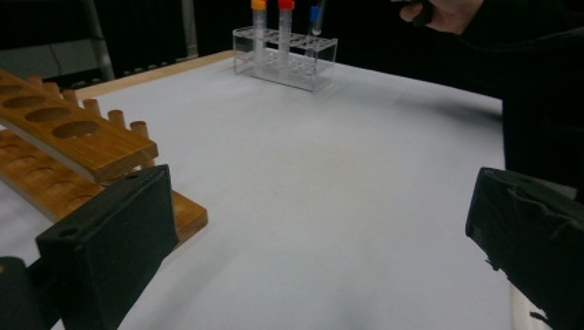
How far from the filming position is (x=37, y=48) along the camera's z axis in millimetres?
1386

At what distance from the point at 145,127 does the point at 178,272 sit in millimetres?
100

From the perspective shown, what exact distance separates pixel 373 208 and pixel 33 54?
1.788m

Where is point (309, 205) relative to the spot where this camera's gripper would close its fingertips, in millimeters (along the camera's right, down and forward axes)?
(5, 27, 142)

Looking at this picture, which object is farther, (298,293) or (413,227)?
(413,227)

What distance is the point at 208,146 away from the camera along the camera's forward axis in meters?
0.324

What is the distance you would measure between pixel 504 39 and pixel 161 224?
439 millimetres

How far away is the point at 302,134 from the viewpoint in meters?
0.363

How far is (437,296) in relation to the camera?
191 mm

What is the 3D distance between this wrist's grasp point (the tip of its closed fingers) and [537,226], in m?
0.066

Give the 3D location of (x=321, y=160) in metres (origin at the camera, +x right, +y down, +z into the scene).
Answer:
(0.031, -0.006, 0.317)

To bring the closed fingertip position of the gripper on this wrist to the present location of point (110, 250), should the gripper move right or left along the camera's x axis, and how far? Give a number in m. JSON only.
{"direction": "left", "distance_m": 0.047}

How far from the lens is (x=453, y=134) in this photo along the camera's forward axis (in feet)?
1.280

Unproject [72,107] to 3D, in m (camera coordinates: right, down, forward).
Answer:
(-0.140, -0.037, 0.188)

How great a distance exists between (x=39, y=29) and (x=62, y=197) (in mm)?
2100

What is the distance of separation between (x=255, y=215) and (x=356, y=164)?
12.8cm

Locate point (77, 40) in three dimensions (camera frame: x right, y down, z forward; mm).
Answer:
(-1085, -635, 1501)

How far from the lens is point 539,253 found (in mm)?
67

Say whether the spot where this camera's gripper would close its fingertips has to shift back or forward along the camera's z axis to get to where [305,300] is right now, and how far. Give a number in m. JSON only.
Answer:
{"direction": "forward", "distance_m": 0.069}

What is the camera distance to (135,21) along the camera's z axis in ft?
7.066

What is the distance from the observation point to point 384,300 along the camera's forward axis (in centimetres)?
18.6

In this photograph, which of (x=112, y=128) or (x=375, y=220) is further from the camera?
(x=375, y=220)

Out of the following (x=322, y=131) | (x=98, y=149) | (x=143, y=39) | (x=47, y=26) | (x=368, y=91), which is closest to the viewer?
(x=98, y=149)

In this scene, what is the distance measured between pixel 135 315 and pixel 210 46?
5.134 feet

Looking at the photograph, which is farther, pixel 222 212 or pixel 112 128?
pixel 222 212

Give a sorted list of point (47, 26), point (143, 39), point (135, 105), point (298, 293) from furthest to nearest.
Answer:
point (143, 39), point (47, 26), point (135, 105), point (298, 293)

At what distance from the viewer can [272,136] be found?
1.152ft
